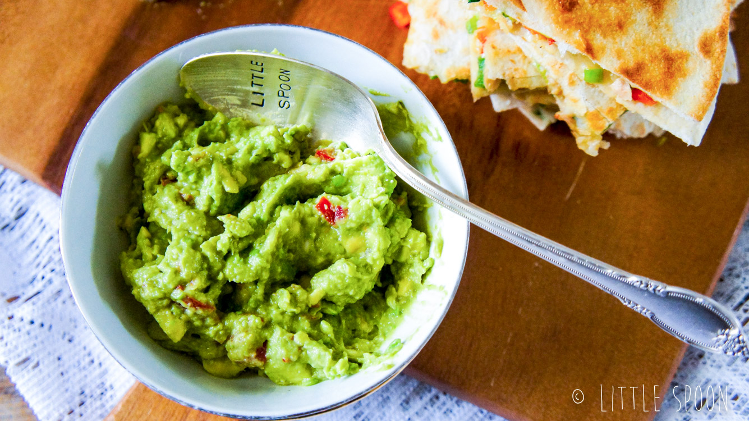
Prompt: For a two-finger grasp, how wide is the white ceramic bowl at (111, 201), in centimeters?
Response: Best guess: 12.3 centimeters.

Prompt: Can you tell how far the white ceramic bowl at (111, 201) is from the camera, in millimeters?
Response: 212 millimeters, roughly.

